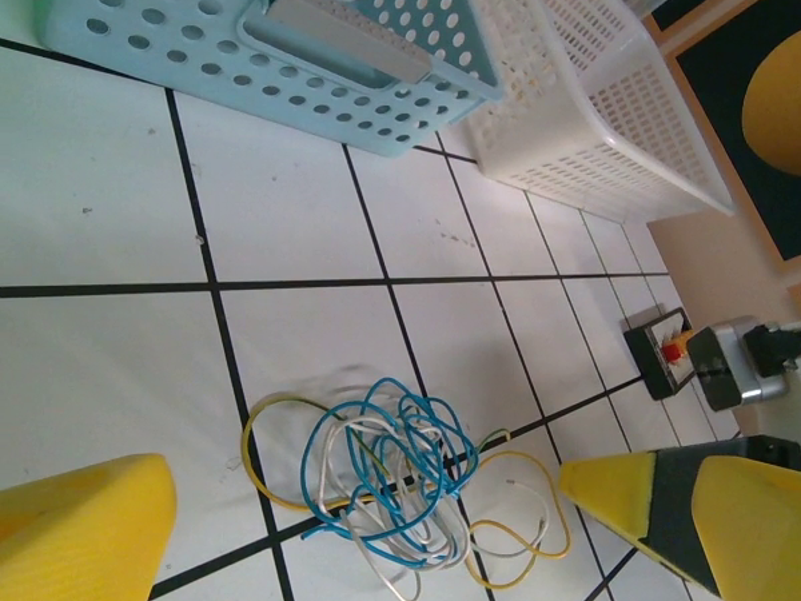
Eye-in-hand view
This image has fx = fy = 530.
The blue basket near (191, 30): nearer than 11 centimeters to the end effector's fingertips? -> No.
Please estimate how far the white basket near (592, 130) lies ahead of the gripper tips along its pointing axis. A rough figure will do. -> About 27 centimeters.
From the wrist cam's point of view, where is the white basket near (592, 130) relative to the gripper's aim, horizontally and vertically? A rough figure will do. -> Right 10 centimeters / up 2 centimeters.
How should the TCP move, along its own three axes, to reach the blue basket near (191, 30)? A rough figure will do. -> Left 9 centimeters / up 7 centimeters / forward 16 centimeters.
